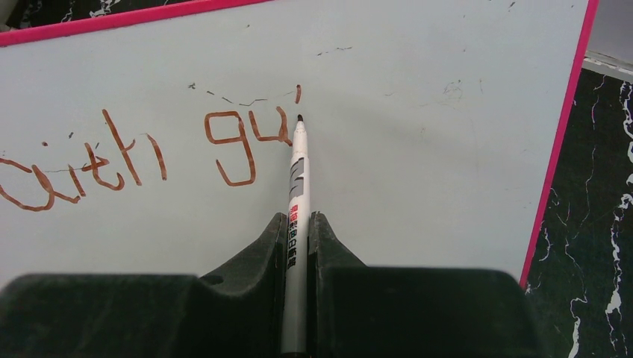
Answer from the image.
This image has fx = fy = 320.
**Question:** How far is it from the white marker at 296,194 over to pixel 128,259 in centimetres?
**Answer:** 15.6cm

**Question:** Checking: how far is the white marker at 296,194 from my camera right now in centimetres?
**Answer:** 15.0cm

**Question:** Which one is less deep in the scene, pixel 128,259 or pixel 359,115?
**Answer:** Pixel 359,115

**Question:** Farther one, pixel 231,148 or pixel 147,27?
**Answer:** Pixel 231,148

**Question:** Could you estimate how far pixel 393,173 is from the camera in centimetres?
**Answer:** 22.0cm

